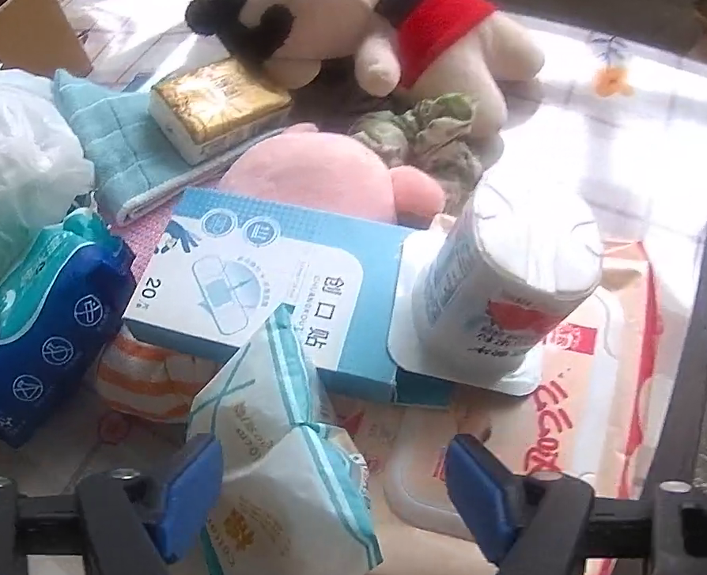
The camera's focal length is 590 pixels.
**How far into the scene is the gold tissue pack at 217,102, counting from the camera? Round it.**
35 cm.

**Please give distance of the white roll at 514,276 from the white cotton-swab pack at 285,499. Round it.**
10 cm.

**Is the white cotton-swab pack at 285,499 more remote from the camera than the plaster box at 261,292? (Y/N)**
N.

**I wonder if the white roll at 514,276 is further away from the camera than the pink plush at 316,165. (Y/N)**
N.

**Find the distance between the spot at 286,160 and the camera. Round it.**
29 cm.

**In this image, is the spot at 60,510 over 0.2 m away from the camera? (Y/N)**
N.

